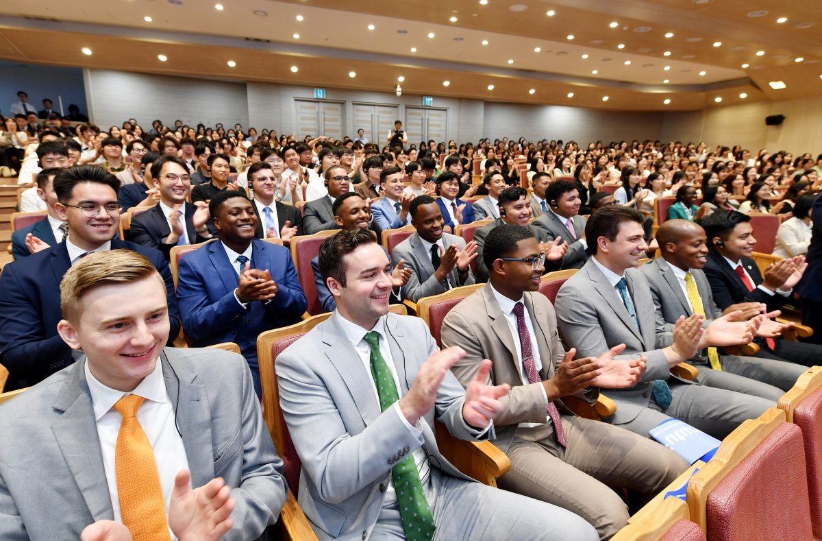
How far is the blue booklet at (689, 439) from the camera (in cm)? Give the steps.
Edge pixels: (654, 427), (711, 457)
Real size ≈ 24.5 cm
Size in the image = √((711 - 654)² + (457 - 427)²) = 64 px
Focal length ≈ 440 px
Depth = focal length × real size / size in the image = 440 × 24.5 / 64 = 168.4 cm
